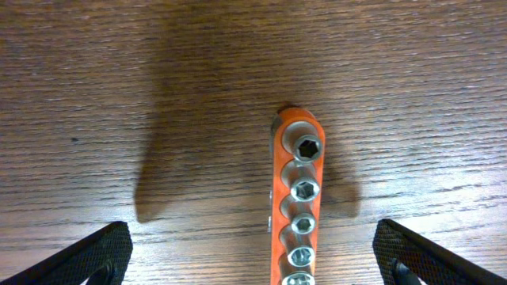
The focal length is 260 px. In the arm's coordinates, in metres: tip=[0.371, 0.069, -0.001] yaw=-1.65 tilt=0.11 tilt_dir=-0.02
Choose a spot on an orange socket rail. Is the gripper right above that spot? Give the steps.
Orange socket rail: at (277, 189)
Spot straight below the gripper: (252, 218)
Gap right in the image ≈ 0.008 m
Gap up in the image ≈ 0.021 m
Image right, in the arm's axes = (cos(yaw), sin(yaw)) = (cos(-1.65), sin(-1.65)) = (-0.079, -0.997)
Image up, in the arm's axes = (-sin(yaw), cos(yaw)) = (0.997, -0.079)
Move = gap right · image right + gap up · image up = 0.008 · (-0.079, -0.997) + 0.021 · (0.997, -0.079) = (0.020, -0.010) m
Target = tip + move = (0.371, 0.069) + (0.020, -0.010) = (0.391, 0.059) m
Length of the move = √(0.020² + (-0.010)²) = 0.022 m
Lined up (within 0.02 m)? 0.022 ≥ 0.02, so no
